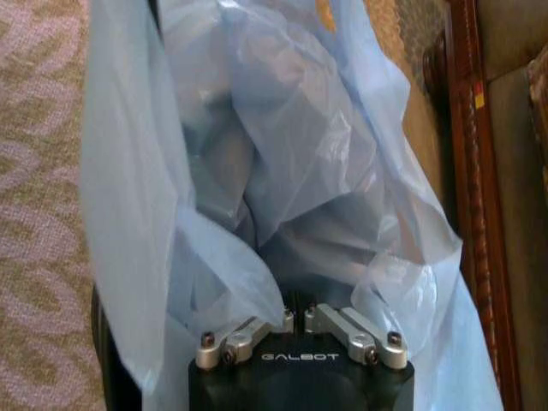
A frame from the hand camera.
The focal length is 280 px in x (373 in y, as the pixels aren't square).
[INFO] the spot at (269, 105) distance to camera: 17 centimetres.
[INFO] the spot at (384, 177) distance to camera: 19 centimetres.
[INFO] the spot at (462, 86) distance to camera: 73 centimetres.
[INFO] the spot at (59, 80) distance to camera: 34 centimetres.
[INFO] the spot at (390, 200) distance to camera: 20 centimetres.
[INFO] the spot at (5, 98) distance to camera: 31 centimetres.
